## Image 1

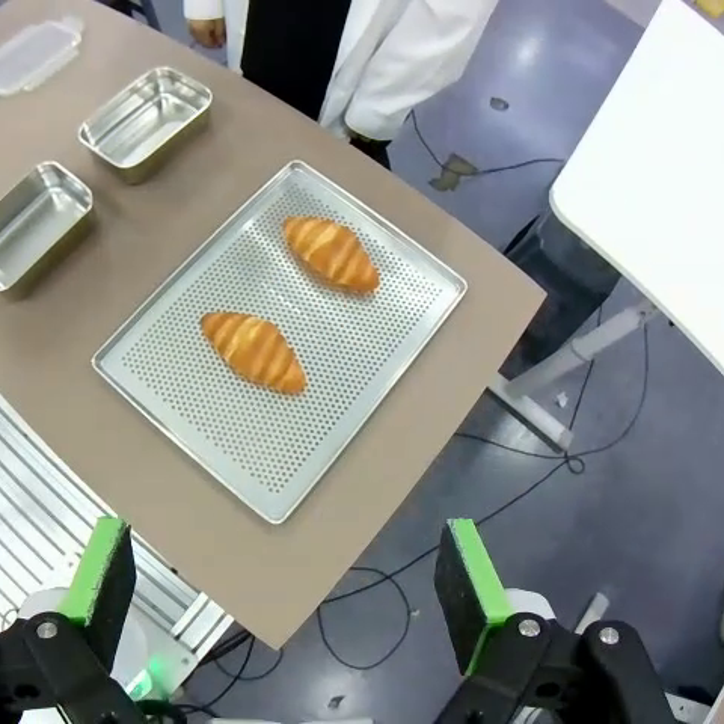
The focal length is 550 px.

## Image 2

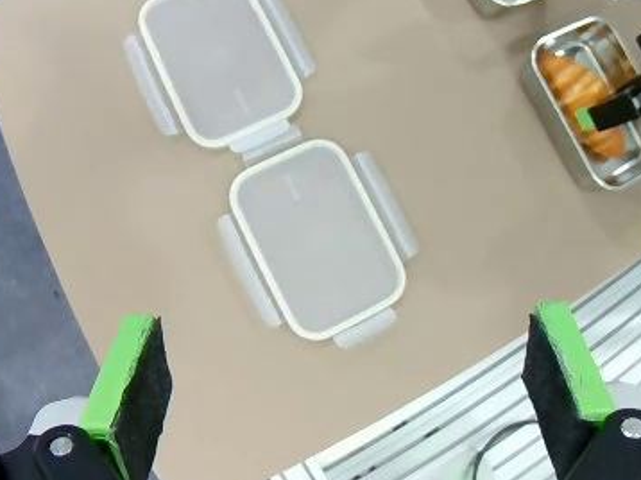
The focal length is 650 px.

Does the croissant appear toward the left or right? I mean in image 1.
Left.
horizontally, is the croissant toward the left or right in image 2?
Right.
